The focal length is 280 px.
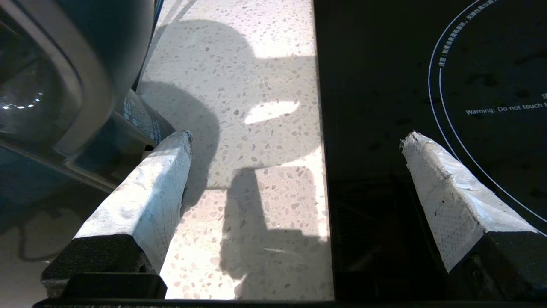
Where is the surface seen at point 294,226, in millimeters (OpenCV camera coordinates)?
(12, 41, 165)

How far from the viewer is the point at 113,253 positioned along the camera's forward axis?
0.072 metres

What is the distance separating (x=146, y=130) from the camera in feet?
0.523

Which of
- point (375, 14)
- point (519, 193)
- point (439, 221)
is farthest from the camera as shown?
point (375, 14)

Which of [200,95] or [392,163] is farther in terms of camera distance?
[200,95]

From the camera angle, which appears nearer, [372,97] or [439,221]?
[439,221]

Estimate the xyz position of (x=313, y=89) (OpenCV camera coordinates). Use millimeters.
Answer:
(28, -51, 207)

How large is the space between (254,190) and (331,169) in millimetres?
51

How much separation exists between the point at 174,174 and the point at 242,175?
80 millimetres

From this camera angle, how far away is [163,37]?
0.277m

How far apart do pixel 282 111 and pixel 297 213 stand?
0.077m

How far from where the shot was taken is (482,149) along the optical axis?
16.2 cm

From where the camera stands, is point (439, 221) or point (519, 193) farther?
point (519, 193)

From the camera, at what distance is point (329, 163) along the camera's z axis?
0.579ft

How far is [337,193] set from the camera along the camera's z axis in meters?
0.167

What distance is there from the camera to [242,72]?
233mm

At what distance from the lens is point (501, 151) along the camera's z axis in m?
0.159

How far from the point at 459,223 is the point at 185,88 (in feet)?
0.716

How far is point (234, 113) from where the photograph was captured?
21.5 centimetres

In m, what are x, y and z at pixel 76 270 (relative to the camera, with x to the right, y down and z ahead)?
(-0.049, 0.028, 0.068)

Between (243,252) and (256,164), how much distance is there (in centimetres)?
5.8

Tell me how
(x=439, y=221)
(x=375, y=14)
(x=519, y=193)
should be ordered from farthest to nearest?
(x=375, y=14)
(x=519, y=193)
(x=439, y=221)

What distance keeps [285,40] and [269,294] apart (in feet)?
0.640
